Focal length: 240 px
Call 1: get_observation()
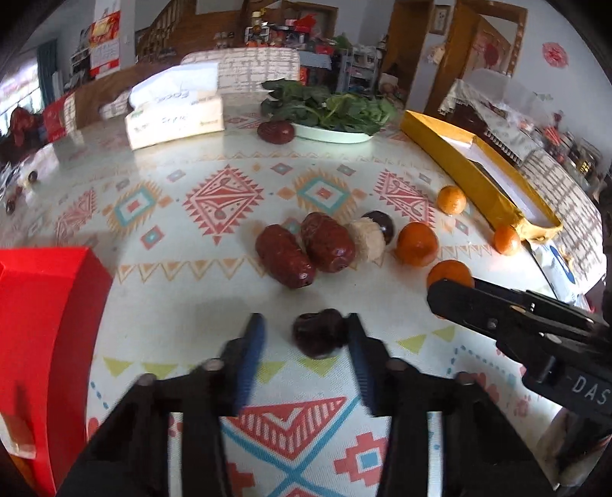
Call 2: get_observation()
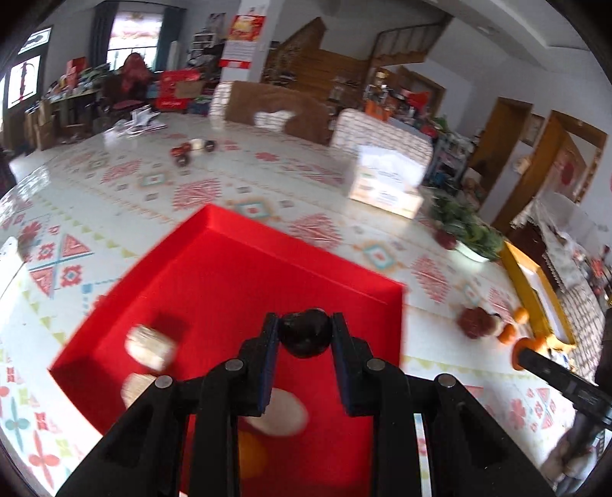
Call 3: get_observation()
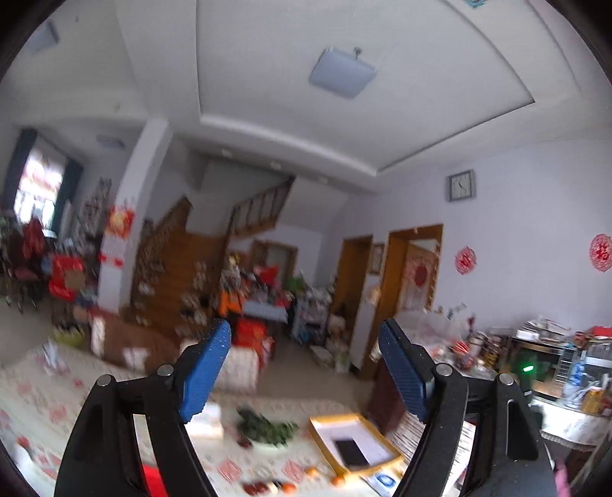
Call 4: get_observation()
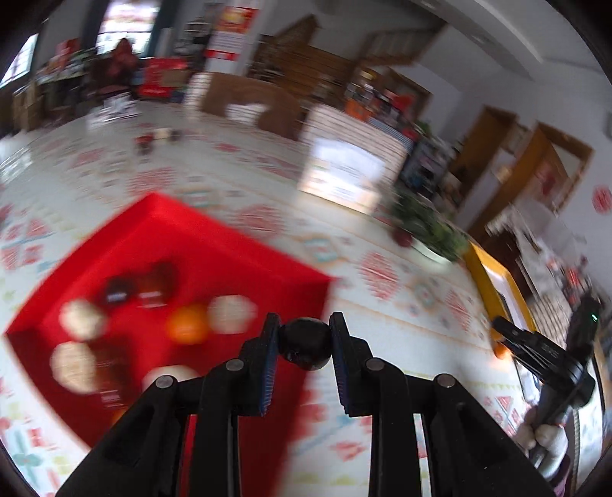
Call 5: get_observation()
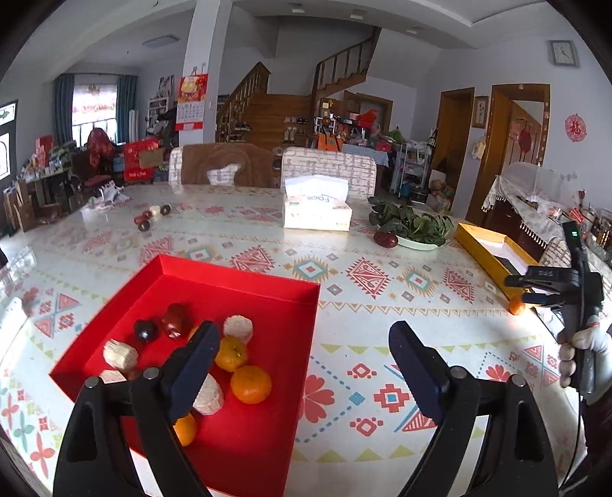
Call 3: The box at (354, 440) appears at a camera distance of 62.0 cm.
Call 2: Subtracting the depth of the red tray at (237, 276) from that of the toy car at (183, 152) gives 15.4 cm.
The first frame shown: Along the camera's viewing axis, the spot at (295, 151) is 26.8 cm out.
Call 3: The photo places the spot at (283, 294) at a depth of 321.6 cm.
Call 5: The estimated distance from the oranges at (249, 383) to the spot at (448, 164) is 406.5 cm.
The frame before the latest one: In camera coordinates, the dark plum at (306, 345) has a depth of 10.1 cm.
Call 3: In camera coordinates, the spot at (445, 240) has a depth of 223.3 cm.
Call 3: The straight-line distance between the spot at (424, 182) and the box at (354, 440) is 295.3 cm.
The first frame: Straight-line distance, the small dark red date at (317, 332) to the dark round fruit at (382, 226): 9.4 cm.
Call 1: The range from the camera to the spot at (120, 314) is 11.5 cm.
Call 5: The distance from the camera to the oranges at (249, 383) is 16.2 cm.
